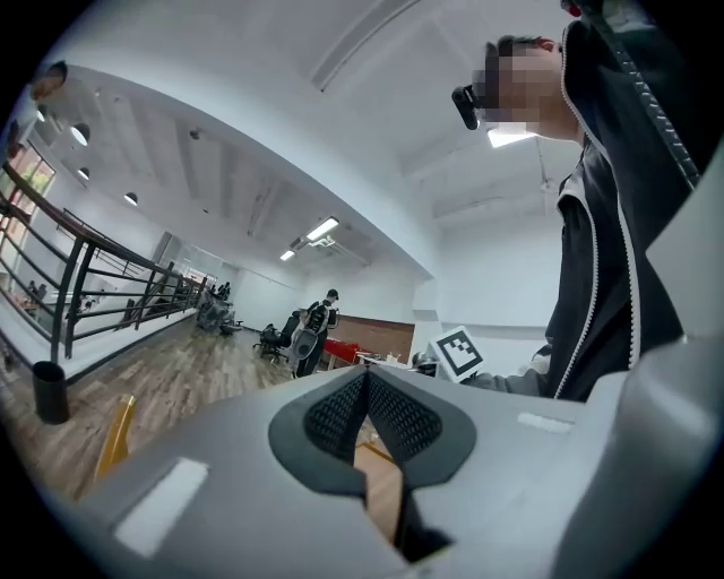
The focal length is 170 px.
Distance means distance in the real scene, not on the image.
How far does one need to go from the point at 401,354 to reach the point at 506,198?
293.5 cm

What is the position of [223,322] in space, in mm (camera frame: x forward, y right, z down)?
(3645, -3657, 1043)

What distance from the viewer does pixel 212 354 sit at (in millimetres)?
2120

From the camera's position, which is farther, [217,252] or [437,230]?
[217,252]

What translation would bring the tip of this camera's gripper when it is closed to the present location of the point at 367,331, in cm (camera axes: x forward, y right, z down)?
(348.6, 6.4, 100.7)

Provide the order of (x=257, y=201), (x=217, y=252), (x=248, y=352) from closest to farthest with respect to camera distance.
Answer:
(x=248, y=352), (x=257, y=201), (x=217, y=252)

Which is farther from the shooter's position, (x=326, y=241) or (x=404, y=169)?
(x=326, y=241)

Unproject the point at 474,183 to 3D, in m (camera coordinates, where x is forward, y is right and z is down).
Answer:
(1.979, 1.583, -1.422)

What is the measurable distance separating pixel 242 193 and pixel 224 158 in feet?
3.731

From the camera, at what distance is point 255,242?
17.952 feet

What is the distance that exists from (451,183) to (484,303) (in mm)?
1763

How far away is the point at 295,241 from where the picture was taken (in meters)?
4.222

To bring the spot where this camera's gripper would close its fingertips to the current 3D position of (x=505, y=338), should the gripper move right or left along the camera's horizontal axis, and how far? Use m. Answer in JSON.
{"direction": "right", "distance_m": 1.789}

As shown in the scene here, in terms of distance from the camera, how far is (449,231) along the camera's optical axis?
2.760 metres

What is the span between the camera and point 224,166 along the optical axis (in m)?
2.735

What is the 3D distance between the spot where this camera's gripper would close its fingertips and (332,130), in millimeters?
2154

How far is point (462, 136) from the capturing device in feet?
4.834

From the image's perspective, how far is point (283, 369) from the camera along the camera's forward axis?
2.888 meters

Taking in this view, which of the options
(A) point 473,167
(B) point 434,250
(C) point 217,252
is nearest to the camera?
(A) point 473,167

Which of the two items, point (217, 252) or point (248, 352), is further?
point (217, 252)

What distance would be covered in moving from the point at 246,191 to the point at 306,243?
2.101 metres

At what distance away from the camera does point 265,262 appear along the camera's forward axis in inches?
220.78

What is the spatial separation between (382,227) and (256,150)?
139.1 centimetres

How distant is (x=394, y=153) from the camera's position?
2.010 meters

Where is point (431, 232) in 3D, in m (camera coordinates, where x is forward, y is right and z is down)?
(2.572, 1.089, -0.816)

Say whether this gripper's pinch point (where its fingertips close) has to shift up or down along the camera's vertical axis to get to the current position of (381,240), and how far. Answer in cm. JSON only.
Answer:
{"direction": "up", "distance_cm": 54.8}

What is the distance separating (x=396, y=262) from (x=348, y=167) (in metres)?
2.337
